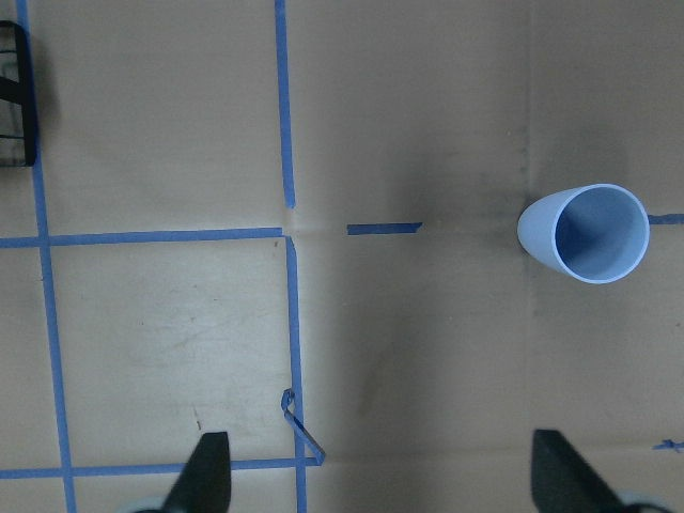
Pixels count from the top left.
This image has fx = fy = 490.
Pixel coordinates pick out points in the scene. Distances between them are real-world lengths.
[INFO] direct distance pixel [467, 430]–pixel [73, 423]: 16 in
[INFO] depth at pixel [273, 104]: 18 in
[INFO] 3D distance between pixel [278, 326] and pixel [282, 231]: 4 in
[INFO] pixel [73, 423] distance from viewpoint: 20 in
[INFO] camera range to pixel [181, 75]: 18 in
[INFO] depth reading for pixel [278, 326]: 19 in
